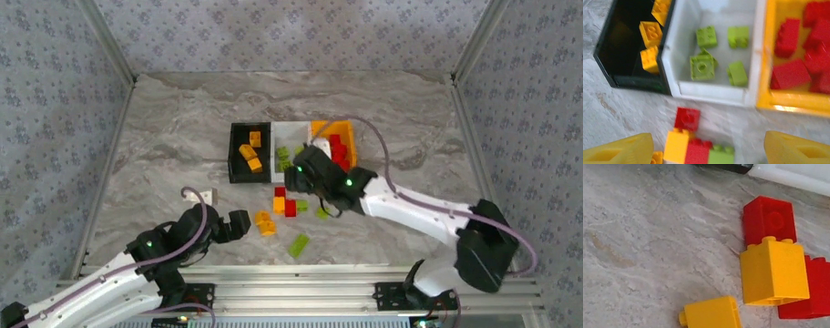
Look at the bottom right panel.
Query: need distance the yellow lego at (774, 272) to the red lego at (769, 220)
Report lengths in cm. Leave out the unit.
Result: 4.4
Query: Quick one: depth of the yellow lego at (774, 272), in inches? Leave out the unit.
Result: 8.3
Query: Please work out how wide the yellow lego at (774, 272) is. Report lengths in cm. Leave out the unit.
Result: 4.3
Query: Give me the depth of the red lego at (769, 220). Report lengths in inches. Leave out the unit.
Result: 9.2
